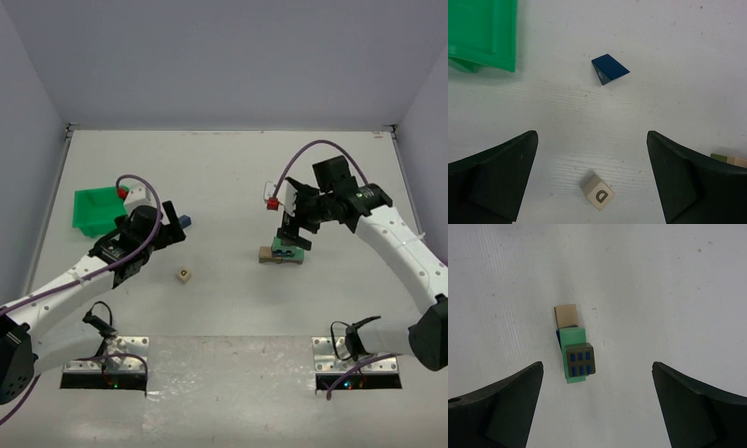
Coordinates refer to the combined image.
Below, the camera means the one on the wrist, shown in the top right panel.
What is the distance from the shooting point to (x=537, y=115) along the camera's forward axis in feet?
0.80

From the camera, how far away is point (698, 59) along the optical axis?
32.6 centimetres

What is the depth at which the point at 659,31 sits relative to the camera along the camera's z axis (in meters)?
0.30

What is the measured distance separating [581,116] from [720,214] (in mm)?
212

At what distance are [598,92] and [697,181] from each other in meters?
0.21

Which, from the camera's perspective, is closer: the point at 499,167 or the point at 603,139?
the point at 499,167

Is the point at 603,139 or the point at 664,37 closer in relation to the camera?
the point at 603,139

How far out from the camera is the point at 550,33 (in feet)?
0.83

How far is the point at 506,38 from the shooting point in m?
0.20

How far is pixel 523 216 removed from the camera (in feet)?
0.77

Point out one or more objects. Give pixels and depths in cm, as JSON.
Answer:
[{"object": "blue wedge", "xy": [610, 68], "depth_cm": 24.9}]

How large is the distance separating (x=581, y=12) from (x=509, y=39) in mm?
117

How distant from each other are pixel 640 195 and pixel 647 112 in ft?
0.44

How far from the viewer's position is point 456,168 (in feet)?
0.24

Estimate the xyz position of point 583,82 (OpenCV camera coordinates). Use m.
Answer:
(-0.025, -0.045, 0.264)

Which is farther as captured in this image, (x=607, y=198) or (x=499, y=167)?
(x=607, y=198)

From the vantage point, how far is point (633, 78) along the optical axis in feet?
0.94

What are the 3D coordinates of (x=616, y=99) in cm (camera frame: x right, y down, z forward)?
(2.4, -2.1, 27.7)
